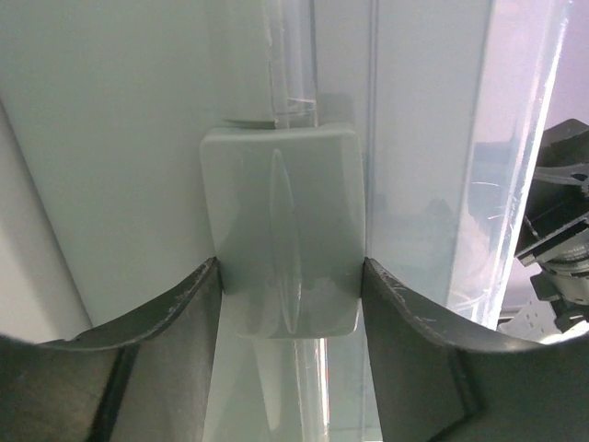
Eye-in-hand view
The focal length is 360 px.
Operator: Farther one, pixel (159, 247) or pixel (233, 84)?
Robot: Pixel (159, 247).
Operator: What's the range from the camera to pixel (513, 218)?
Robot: 6.5 inches.
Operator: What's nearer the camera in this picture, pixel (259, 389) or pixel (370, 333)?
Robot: Pixel (370, 333).
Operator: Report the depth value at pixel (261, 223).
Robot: 5.0 inches.
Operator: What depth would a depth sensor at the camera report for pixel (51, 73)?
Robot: 5.0 inches.
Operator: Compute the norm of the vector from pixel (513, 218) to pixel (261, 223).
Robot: 4.7 inches.
